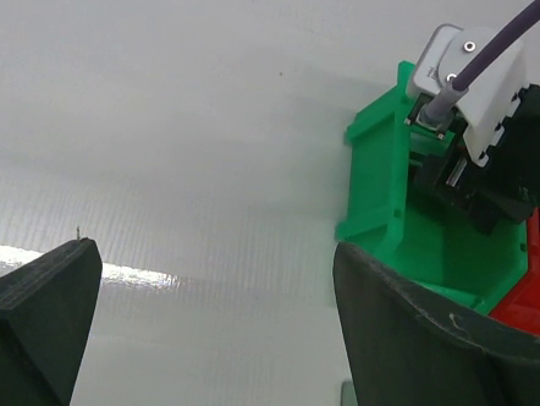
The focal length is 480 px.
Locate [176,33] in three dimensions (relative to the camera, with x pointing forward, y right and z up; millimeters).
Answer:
(392, -79, 143)

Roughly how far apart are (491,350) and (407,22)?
0.49m

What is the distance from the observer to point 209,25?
0.41 m

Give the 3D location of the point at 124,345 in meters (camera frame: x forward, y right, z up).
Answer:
(0.318, -0.100, -0.097)

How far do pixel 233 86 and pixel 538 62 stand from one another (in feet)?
1.24

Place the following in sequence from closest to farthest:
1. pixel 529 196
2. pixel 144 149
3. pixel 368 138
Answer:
pixel 529 196, pixel 144 149, pixel 368 138

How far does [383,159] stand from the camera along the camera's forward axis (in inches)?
14.27

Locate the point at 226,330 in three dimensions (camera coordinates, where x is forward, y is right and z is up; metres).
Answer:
(0.347, -0.032, -0.093)

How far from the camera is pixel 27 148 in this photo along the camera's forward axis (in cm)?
32.4

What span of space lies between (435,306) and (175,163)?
11.58 inches

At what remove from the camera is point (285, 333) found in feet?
1.19

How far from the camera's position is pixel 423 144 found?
37.4 centimetres

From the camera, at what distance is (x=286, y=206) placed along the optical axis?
39.1 cm

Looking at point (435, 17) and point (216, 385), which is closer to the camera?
point (216, 385)

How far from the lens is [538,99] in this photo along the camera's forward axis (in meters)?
0.30

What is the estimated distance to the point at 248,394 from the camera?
34.2 cm

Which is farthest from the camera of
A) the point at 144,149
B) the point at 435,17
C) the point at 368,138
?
the point at 435,17

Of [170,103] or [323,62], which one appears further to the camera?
[323,62]

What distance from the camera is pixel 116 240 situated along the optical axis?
1.091 feet

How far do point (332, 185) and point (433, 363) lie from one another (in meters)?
0.34

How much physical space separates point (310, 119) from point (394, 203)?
0.12 meters

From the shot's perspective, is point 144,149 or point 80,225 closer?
point 80,225

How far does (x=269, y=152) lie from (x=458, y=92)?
0.17 m
